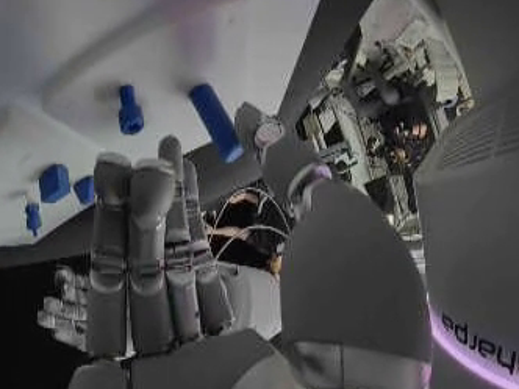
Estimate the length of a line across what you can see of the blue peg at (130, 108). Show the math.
True span ~ 2.2 cm
Endpoints: (130, 85), (130, 135)
Span in pixels = 135 - 85 = 50 px
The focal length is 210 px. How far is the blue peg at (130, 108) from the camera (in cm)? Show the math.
Distance from the camera = focal length * true span / span in pixels = 210 * 2.2 / 50 = 9.2 cm
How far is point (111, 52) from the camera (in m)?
0.07
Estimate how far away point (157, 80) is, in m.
0.11
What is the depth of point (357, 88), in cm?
205.2
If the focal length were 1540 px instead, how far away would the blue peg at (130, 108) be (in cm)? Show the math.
Distance from the camera = focal length * true span / span in pixels = 1540 * 2.2 / 50 = 67.8 cm
